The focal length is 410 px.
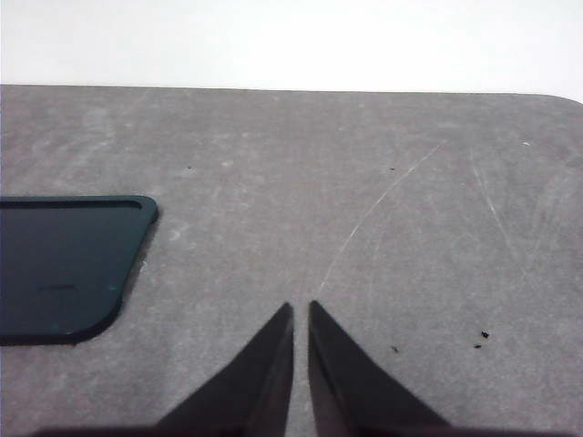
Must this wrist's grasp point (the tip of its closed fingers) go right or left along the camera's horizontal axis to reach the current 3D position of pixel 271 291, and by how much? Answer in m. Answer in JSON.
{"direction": "left", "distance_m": 0.021}

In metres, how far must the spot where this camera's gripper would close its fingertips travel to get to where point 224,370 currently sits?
0.042

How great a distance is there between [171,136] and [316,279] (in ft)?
1.011

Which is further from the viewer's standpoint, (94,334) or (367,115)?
(367,115)

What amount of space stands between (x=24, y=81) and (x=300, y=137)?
1.566 feet

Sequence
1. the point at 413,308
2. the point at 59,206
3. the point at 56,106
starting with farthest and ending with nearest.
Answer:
the point at 56,106 → the point at 59,206 → the point at 413,308

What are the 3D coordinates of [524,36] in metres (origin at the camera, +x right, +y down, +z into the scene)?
(0.351, -0.282, 0.642)

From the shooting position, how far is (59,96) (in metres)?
0.619

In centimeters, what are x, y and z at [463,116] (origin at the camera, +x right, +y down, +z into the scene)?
(24.6, -15.2, 61.8)

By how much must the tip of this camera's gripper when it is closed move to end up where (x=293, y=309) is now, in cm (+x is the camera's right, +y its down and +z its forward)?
(-0.4, 3.4, 15.7)

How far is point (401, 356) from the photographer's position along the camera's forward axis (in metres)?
0.253

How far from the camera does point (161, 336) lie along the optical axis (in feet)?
0.846

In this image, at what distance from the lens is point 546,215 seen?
39.4 cm

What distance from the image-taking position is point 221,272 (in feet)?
1.012

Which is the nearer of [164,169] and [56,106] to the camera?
[164,169]

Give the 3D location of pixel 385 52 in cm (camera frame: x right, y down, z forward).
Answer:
(13.7, -26.1, 65.2)

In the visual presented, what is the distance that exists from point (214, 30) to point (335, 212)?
407mm

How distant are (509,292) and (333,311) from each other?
13.4cm

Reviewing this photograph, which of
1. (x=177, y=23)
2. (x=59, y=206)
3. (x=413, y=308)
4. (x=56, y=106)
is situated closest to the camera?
(x=413, y=308)

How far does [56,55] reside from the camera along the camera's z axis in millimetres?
642

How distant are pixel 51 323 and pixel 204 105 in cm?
42.7

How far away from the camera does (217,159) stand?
0.466 m

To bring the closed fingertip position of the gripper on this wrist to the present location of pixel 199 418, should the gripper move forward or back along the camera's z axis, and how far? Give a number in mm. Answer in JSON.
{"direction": "back", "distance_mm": 54}

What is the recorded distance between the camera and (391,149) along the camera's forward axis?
1.659ft

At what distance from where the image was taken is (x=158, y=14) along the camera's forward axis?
61.4 cm

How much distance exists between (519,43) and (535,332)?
54.7 cm

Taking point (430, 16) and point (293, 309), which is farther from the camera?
point (430, 16)
